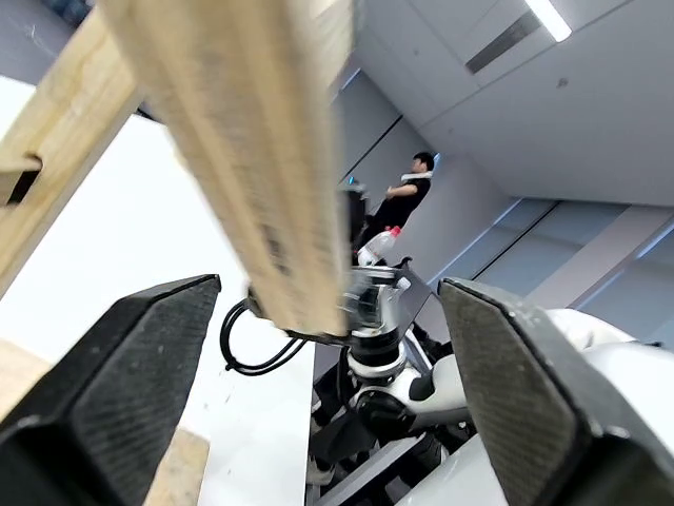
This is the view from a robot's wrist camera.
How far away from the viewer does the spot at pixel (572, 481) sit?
4.8 centimetres.
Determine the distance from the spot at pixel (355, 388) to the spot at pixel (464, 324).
34.7 centimetres.
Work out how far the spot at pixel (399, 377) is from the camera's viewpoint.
38.9 centimetres.
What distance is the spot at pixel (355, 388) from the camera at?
40.4 centimetres.
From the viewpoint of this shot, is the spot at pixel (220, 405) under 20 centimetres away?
No.
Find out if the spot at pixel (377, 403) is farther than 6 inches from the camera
Yes.
